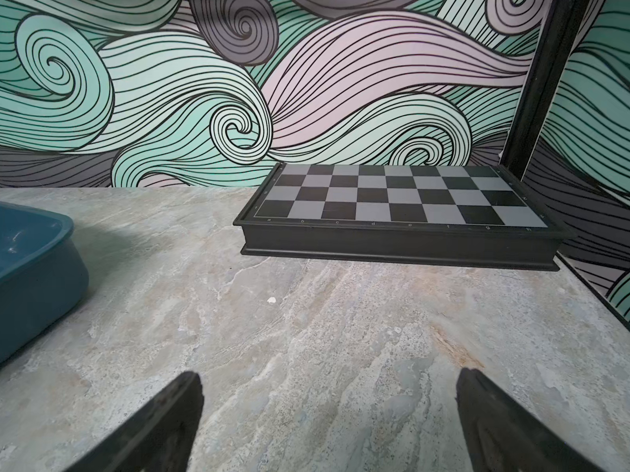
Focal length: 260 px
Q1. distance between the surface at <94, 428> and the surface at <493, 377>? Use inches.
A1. 10.8

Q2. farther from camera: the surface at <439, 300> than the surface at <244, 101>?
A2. nope

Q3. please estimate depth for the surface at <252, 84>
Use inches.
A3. 16.7

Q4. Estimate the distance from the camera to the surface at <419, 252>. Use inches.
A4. 11.2

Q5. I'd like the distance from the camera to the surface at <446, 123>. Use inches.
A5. 17.0

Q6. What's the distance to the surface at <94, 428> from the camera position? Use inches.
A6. 7.0

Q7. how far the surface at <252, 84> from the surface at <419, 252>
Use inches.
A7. 13.8

